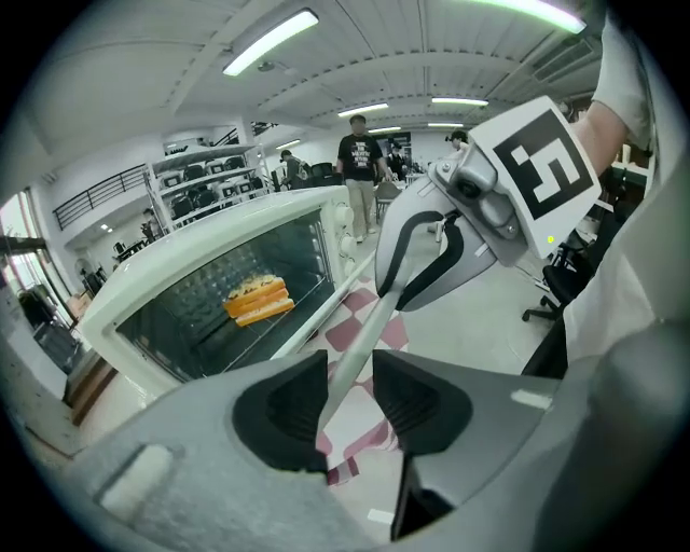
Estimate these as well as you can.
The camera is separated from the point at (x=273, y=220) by 18.8 centimeters.
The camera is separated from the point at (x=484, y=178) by 7.5 centimeters.
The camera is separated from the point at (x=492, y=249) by 10.5 centimeters.
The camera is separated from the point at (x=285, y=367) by 7.2 centimeters.
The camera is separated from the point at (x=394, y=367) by 7.5 centimeters.
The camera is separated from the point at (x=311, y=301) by 32.8 centimeters.
